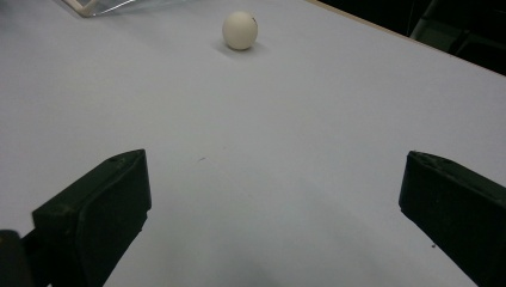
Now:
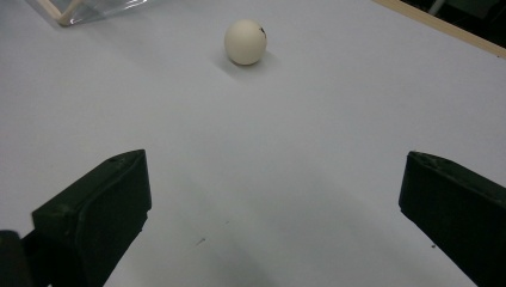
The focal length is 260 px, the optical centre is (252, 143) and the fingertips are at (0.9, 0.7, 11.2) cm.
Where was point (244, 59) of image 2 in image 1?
[238, 44]
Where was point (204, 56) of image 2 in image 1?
[205, 42]
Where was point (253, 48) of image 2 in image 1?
[246, 35]
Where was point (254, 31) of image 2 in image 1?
[247, 20]
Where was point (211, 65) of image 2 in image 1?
[211, 49]
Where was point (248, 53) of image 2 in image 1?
[242, 39]
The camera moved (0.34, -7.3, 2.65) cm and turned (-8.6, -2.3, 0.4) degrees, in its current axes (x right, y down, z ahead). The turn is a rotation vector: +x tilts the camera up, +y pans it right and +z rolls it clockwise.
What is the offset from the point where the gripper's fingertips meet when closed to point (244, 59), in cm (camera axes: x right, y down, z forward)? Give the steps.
In image 1: (238, 44)
Lens distortion: small
Corrected for the turn = (238, 44) rotated by (8.6, 2.3, -0.4) degrees = (247, -4)
Disparity in y = -4 - 59 = -63 px
Pixels from centre = -4 - 143 = -147 px
Depth = (focal length × move down - pixels from centre × move ahead) / disparity = (260 × (-7.3) - (-147) × 2.65) / (-63) = (-1898 - (-389.55)) / (-63) = -1508.45 / (-63) = 23.9 cm
Right of the camera = (x - centre x) × depth / focal length = (244 - 252) × 23.9 / 260 = -0.7 cm
Down from the camera = (y - centre y) × depth / focal length = (59 - 143) × 23.9 / 260 = -7.7 cm
Offset = (right, down, depth) - fingertips = (-0.7, -7.7, 23.9) - (0.9, 0.7, 11.2) = (-1.6, -8.4, 12.7) cm
Between the fingers? no
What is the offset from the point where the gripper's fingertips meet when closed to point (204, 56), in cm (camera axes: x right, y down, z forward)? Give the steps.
In image 1: (205, 42)
Lens distortion: small
Corrected for the turn = (205, 42) rotated by (8.6, 2.3, -0.4) degrees = (212, -5)
Disparity in y = -5 - 56 = -61 px
Pixels from centre = -5 - 143 = -148 px
Depth = (focal length × move down - pixels from centre × move ahead) / disparity = (260 × (-7.3) - (-148) × 2.65) / (-61) = (-1898 - (-392.2)) / (-61) = -1505.8 / (-61) = 24.7 cm
Right of the camera = (x - centre x) × depth / focal length = (204 - 252) × 24.7 / 260 = -4.6 cm
Down from the camera = (y - centre y) × depth / focal length = (56 - 143) × 24.7 / 260 = -8.3 cm
Offset = (right, down, depth) - fingertips = (-4.6, -8.3, 24.7) - (0.9, 0.7, 11.2) = (-5.5, -9.0, 13.5) cm
Between the fingers? no
